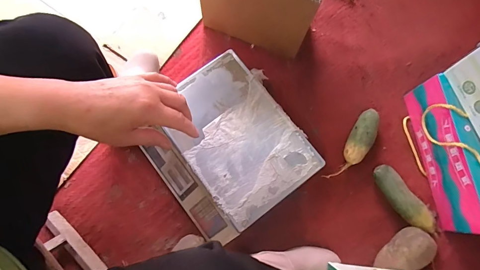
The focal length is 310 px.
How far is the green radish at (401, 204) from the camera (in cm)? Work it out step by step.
Opposite edges: (375, 167), (436, 236)
Real span ≈ 20.8 cm
Apparent span = √((436 - 375)² + (236 - 167)²) = 92 px
Depth = focal length × real span / apparent span = 310 × 20.8 / 92 = 70.1 cm
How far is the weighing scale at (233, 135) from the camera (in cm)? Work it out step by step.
Opposite edges: (177, 83), (276, 204)
Real span ≈ 34.8 cm
Apparent span = √((276 - 177)² + (204 - 83)²) = 156 px
Depth = focal length × real span / apparent span = 310 × 34.8 / 156 = 69.2 cm
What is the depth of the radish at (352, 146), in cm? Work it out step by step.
Opposite edges: (371, 108), (329, 177)
Real span ≈ 19.2 cm
Apparent span = √((371 - 329)² + (177 - 108)²) = 81 px
Depth = focal length × real span / apparent span = 310 × 19.2 / 81 = 73.5 cm
